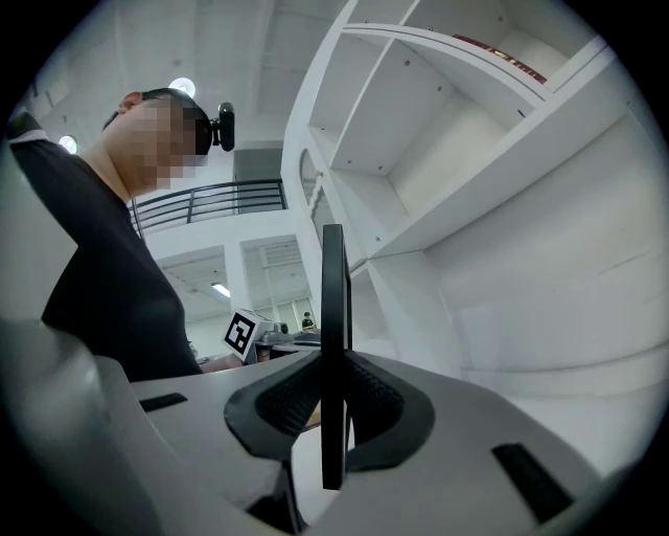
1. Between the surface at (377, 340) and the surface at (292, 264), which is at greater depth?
the surface at (292, 264)
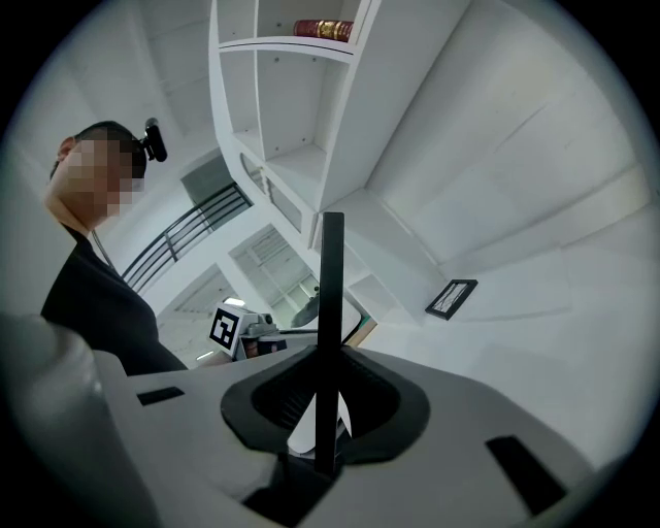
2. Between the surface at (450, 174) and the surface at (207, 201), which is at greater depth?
the surface at (207, 201)
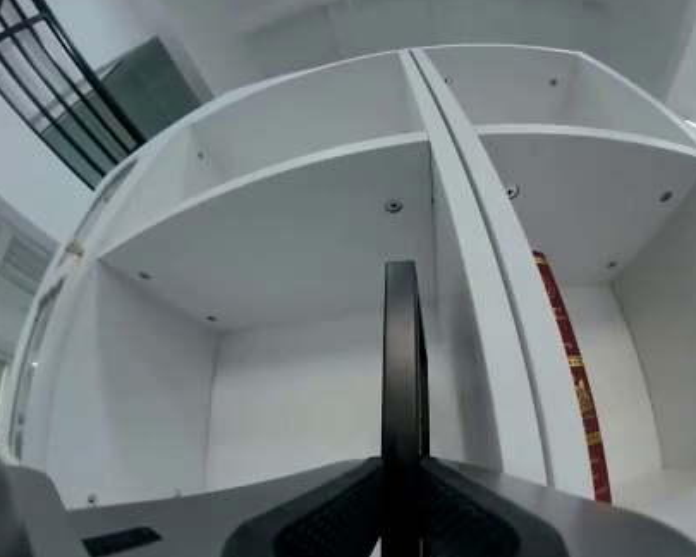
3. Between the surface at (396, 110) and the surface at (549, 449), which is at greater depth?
the surface at (396, 110)
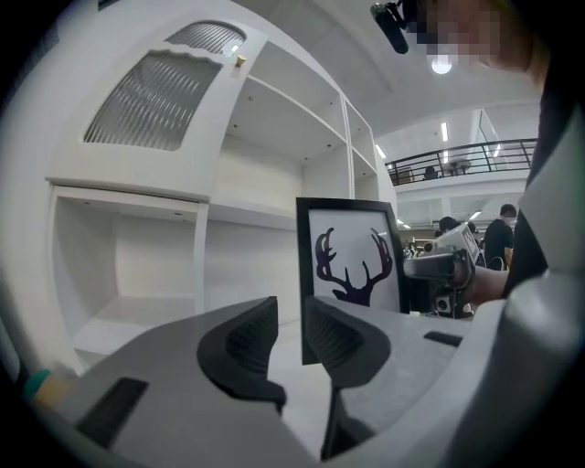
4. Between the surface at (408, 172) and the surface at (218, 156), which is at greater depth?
the surface at (408, 172)
